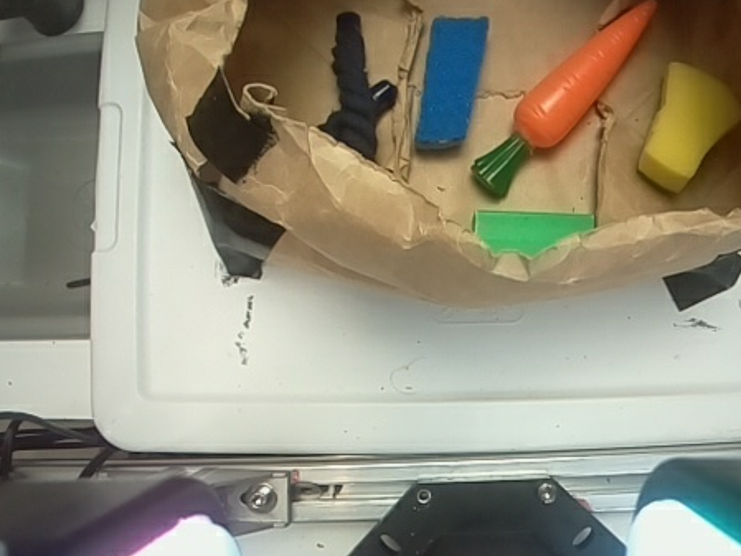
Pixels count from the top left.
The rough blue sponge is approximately 0.026 meters in width.
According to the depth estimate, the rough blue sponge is 0.268 meters from the camera.
